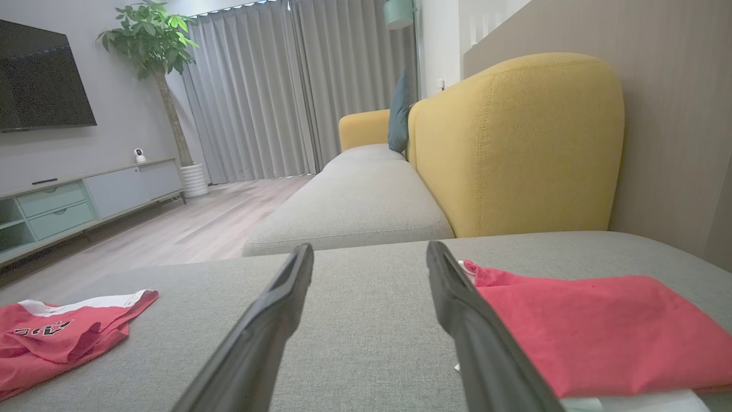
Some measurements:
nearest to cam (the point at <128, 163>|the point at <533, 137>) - the point at <533, 137>
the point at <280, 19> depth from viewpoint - 10.8 ft
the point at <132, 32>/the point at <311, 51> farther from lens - the point at <311, 51>
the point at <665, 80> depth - 1.5 ft
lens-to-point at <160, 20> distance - 8.9 ft
